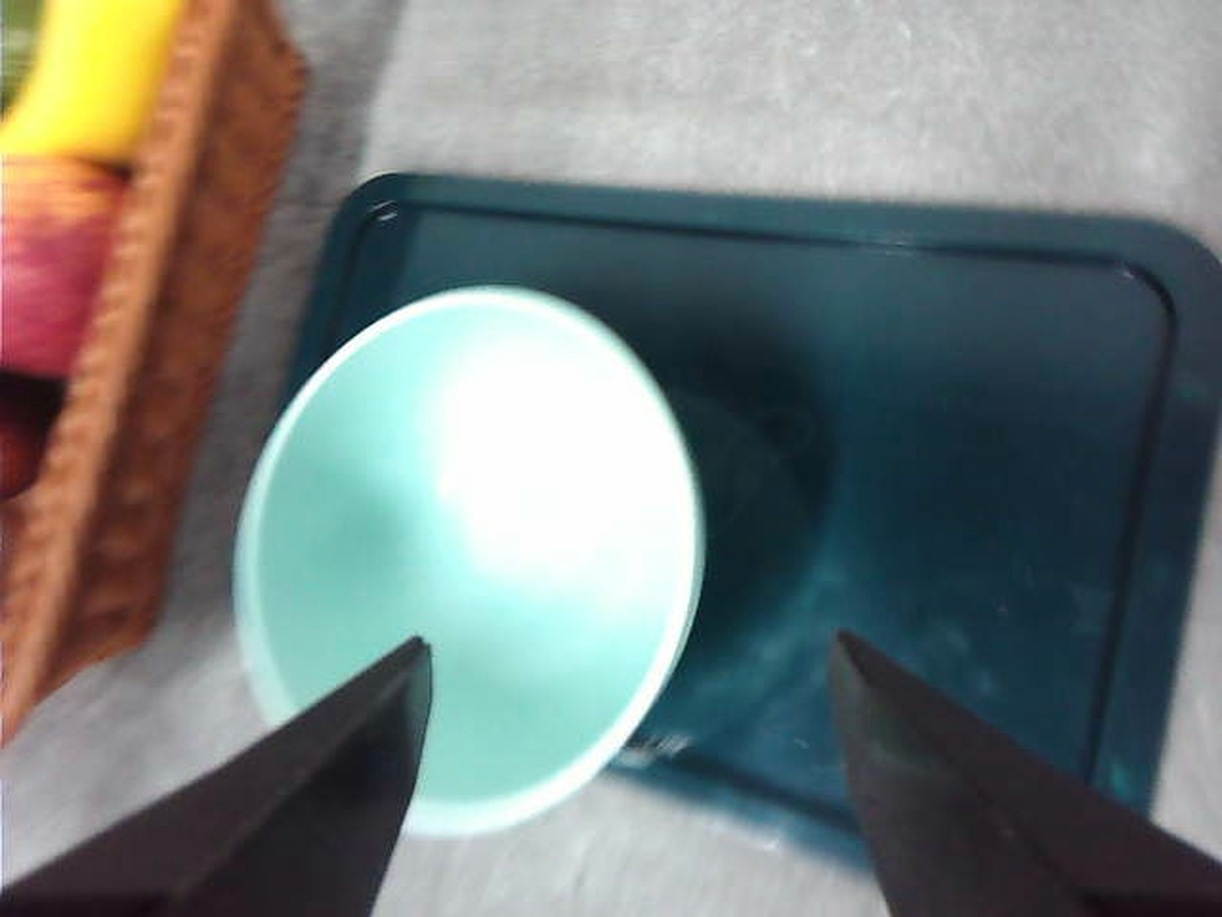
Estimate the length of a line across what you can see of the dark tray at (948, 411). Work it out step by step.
Physical span ~ 16.1 cm
Edges: (730, 807), (767, 201)
Apparent span = sqrt((767 - 730)**2 + (807 - 201)**2) = 607 px
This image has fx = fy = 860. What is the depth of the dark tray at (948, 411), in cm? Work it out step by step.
Depth = focal length * physical span / apparent span = 860 * 16.1 / 607 = 22.8 cm
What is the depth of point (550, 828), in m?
0.242
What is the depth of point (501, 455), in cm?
25.2
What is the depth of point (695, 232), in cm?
24.8
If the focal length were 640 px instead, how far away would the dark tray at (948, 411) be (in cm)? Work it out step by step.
Depth = focal length * physical span / apparent span = 640 * 16.1 / 607 = 17.0 cm
